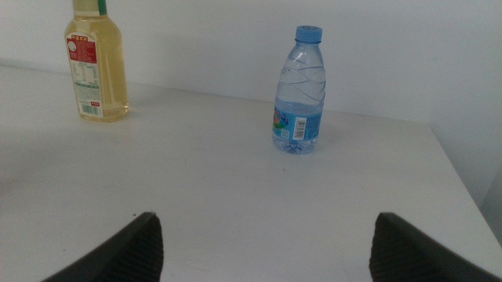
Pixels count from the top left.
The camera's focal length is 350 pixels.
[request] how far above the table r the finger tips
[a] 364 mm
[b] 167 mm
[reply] [b]
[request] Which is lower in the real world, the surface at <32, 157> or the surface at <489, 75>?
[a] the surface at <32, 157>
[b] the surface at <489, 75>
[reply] [a]
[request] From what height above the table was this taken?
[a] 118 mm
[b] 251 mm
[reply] [b]
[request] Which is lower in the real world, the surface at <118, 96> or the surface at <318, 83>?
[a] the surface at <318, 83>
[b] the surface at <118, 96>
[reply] [b]
